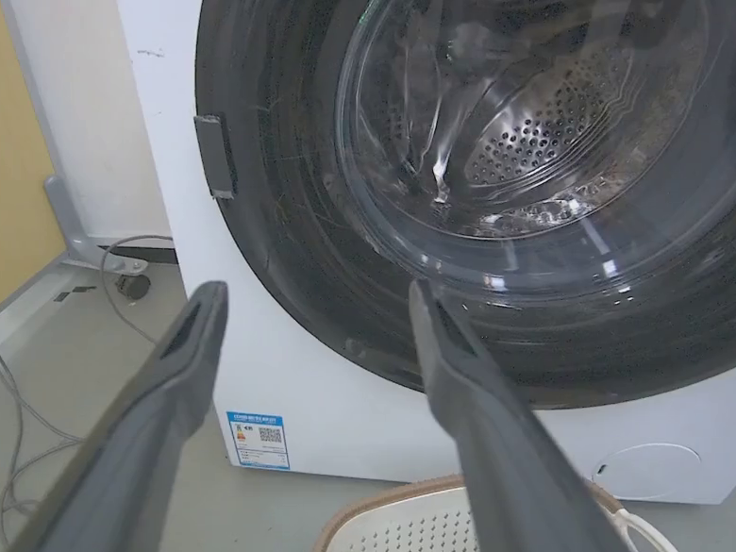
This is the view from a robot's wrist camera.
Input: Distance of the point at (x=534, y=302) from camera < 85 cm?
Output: yes
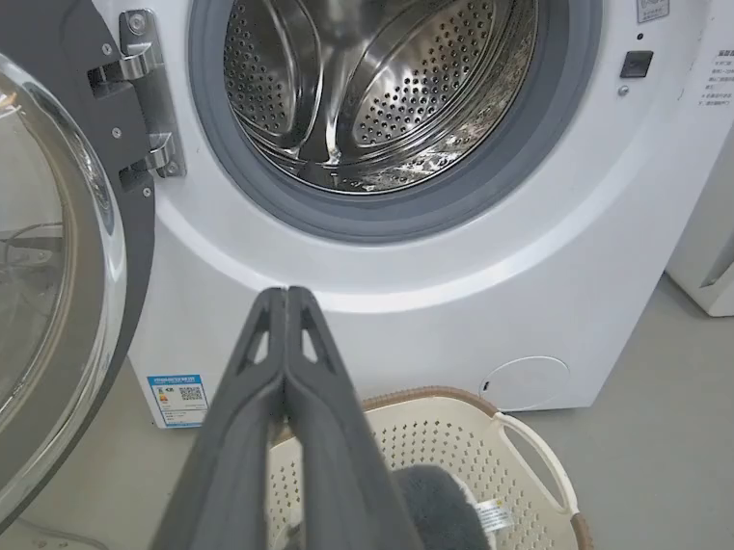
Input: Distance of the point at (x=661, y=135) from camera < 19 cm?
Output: no
